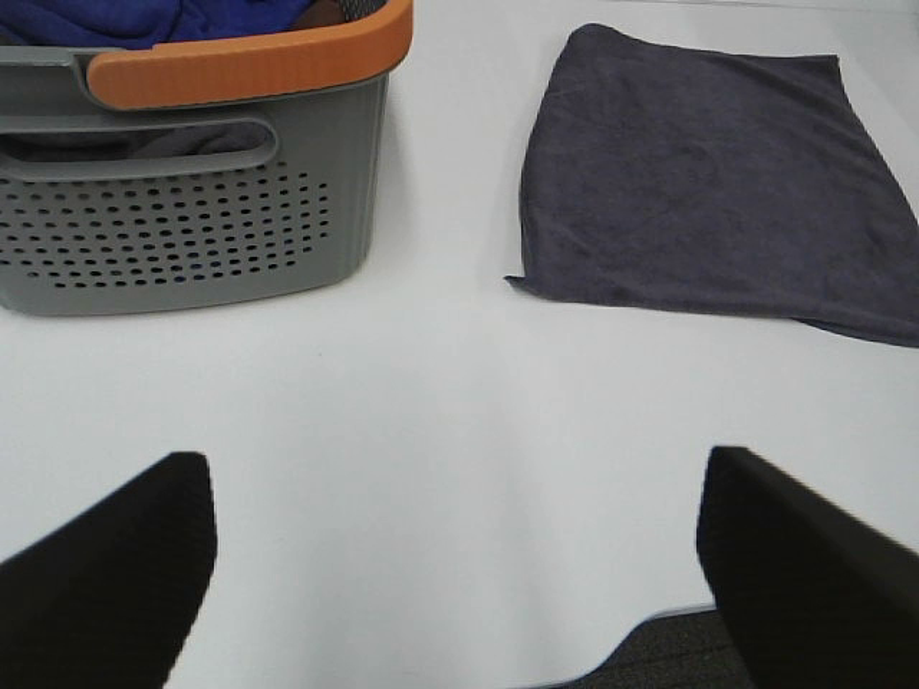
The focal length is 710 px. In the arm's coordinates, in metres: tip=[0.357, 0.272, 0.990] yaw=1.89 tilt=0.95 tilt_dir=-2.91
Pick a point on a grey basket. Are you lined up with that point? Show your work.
Grey basket: pixel (196, 230)
Spot straight below the gripper: (378, 679)
Gap right in the picture ≈ -0.112 m
Gap up in the picture ≈ 0.203 m
Picture right, in the arm's axes = (cos(yaw), sin(yaw)) = (cos(1.89), sin(1.89)) = (-0.314, 0.949)
Picture up, in the arm's axes = (-sin(yaw), cos(yaw)) = (-0.949, -0.314)
Move = gap right · picture right + gap up · picture up = -0.112 · (-0.314, 0.949) + 0.203 · (-0.949, -0.314) = (-0.157, -0.170) m
Target = tip + move = (0.357, 0.272) + (-0.157, -0.170) = (0.200, 0.102) m
Length of the move = √((-0.157)² + (-0.170)²) = 0.231 m
Lined up (within 0.02 m)? 0.231 ≥ 0.02, so no
